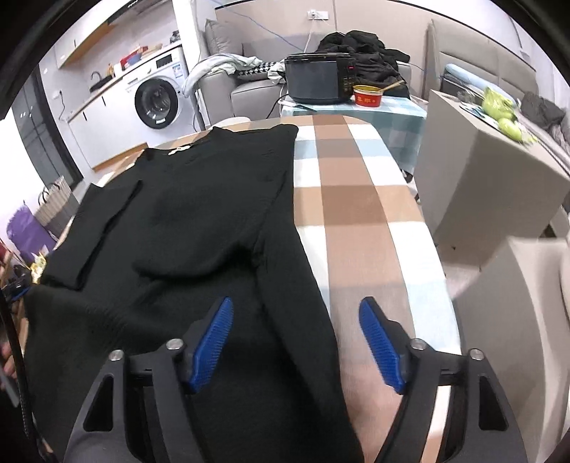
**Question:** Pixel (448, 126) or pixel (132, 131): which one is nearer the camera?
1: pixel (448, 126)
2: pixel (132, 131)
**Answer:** 1: pixel (448, 126)

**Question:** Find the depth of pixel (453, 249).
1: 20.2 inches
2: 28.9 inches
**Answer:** 2: 28.9 inches

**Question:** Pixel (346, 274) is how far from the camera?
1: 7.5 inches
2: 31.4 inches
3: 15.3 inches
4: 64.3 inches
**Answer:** 1: 7.5 inches

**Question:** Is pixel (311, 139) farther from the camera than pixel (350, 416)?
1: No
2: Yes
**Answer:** 2: Yes

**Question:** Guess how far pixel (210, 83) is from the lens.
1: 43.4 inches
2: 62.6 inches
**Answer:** 1: 43.4 inches

